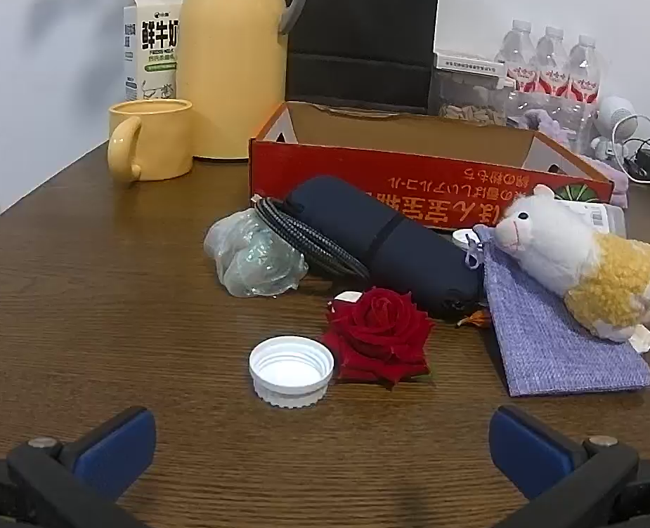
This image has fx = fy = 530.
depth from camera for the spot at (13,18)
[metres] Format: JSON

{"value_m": 0.773}

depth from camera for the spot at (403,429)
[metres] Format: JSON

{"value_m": 0.237}

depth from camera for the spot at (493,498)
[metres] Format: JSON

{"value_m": 0.199}

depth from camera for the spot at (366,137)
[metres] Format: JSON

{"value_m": 0.639}

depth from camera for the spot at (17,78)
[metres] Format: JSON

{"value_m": 0.824}

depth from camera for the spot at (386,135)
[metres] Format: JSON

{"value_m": 0.637}

